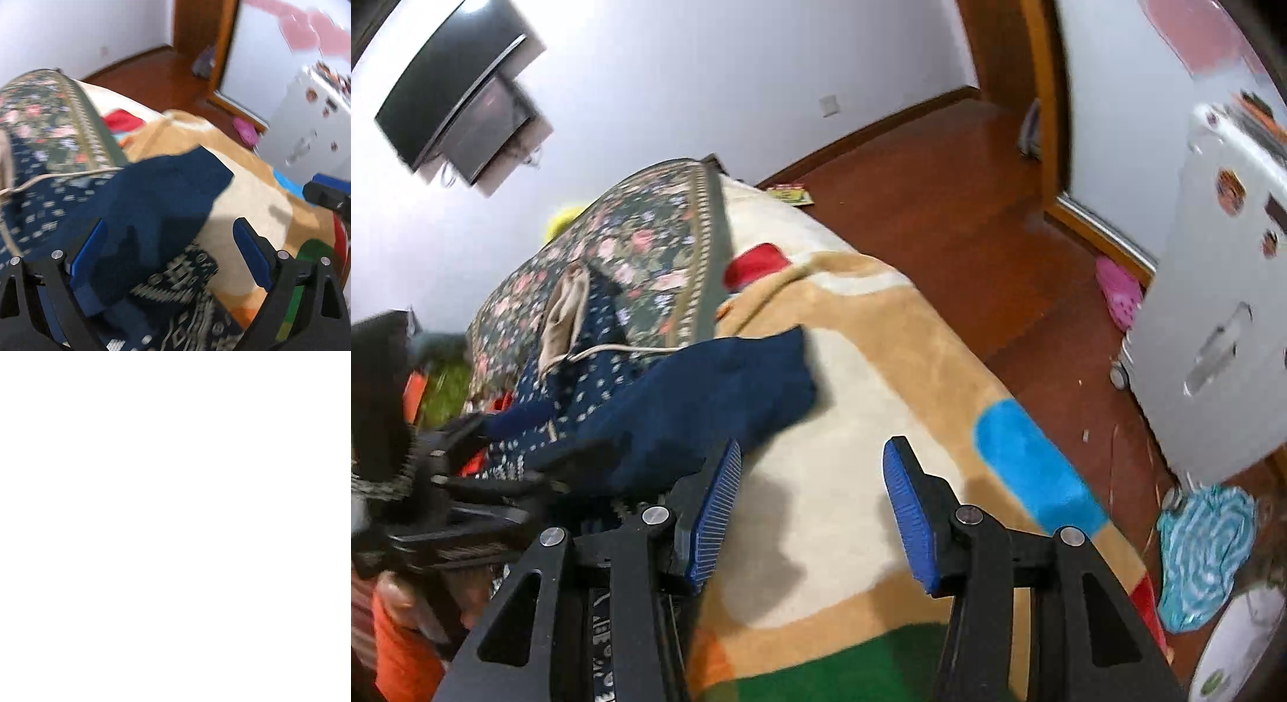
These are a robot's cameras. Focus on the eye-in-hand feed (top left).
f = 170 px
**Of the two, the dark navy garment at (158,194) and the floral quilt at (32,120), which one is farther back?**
The floral quilt.

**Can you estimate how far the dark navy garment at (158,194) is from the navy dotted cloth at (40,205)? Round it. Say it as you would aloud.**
Sixteen centimetres.

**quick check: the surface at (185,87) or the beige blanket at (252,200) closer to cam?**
The beige blanket at (252,200).

